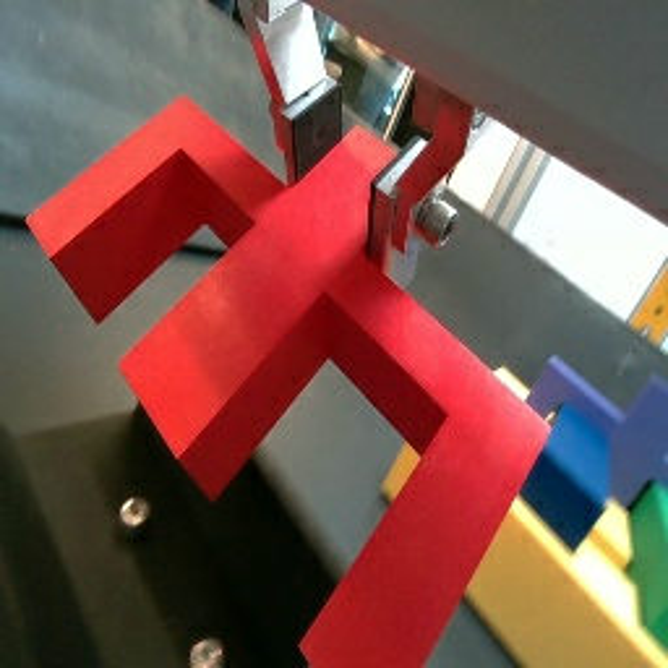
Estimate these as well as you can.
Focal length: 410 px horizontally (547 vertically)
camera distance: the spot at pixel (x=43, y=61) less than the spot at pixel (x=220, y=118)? yes
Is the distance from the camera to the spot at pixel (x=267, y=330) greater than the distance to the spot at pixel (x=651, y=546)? no
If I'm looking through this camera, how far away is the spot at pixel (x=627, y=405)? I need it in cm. 44.3 cm
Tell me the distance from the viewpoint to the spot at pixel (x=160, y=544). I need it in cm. 16.0 cm
